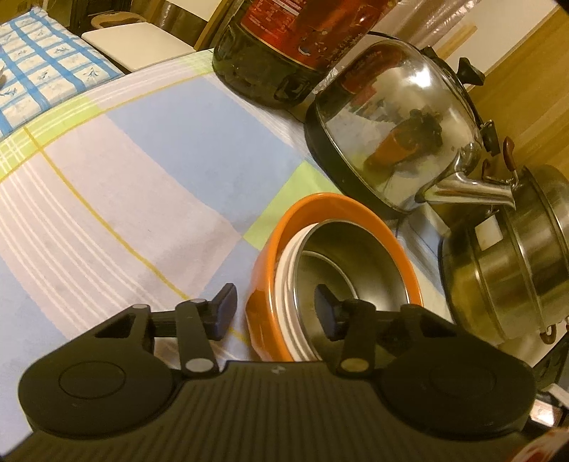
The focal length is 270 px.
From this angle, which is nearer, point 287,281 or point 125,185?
point 287,281

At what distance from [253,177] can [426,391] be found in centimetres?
23.0

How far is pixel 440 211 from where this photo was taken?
486 millimetres

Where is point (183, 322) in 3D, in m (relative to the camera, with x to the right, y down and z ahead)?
(-0.033, 0.034, 0.084)

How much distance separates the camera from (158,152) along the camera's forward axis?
20.5 centimetres

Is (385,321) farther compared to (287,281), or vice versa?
(287,281)

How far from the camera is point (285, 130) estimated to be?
1.060ft

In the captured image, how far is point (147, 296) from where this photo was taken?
15.1 cm

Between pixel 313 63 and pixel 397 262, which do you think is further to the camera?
pixel 313 63

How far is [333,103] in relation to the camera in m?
0.29

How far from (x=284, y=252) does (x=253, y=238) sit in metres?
0.08

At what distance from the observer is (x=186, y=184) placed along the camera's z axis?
207mm

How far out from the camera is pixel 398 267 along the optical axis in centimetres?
18.8

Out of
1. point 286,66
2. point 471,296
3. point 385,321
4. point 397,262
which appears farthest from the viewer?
point 471,296

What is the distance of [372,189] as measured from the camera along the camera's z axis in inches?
12.04

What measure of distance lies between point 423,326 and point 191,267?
0.15 m

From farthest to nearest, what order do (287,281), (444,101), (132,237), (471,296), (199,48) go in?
1. (199,48)
2. (471,296)
3. (444,101)
4. (132,237)
5. (287,281)

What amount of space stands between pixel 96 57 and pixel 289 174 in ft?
2.59

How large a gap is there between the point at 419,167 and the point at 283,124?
17.9 cm

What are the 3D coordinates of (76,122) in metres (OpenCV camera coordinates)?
(-0.174, -0.089, 0.168)

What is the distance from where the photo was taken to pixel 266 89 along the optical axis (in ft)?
0.98

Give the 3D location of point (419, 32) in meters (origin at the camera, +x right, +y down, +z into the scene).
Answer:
(0.635, -0.867, 0.832)

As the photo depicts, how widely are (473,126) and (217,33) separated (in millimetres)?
1209
